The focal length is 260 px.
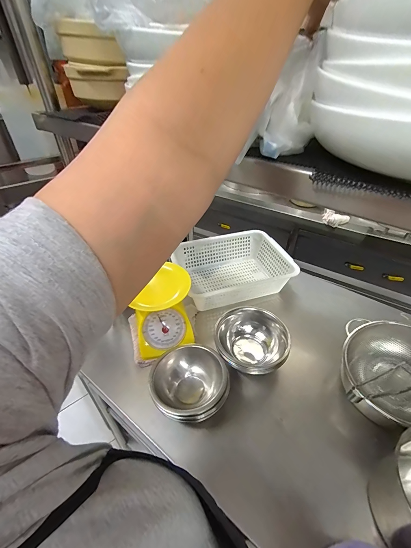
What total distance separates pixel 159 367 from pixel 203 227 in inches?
51.43

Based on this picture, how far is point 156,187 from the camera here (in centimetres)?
13.6

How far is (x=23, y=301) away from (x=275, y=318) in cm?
56.9

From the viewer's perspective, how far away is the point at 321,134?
224mm

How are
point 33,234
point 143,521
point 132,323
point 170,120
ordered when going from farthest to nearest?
point 132,323, point 143,521, point 170,120, point 33,234

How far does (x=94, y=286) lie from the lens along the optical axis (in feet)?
0.417

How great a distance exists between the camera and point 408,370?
584 mm

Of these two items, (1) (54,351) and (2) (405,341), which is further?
(2) (405,341)

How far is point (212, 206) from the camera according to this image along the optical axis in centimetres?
167.9

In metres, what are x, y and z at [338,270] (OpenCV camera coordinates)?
(0.779, -0.018, 1.501)

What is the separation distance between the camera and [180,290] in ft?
1.965

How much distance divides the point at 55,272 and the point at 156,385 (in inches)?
19.43

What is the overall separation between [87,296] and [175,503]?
0.622 feet

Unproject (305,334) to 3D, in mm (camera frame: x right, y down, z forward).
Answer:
(303, 183, 778)

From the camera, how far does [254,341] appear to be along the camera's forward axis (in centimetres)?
66.9

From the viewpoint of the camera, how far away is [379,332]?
1.993 ft

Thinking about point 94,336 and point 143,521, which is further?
point 143,521

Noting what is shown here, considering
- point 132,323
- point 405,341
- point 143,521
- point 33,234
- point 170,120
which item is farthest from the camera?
point 132,323

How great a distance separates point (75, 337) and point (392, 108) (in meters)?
0.219

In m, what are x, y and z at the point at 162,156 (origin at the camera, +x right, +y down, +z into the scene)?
(-0.023, -0.064, 0.139)

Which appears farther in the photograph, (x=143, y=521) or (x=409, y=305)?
(x=409, y=305)

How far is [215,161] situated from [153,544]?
255 mm

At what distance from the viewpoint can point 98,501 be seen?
0.564ft
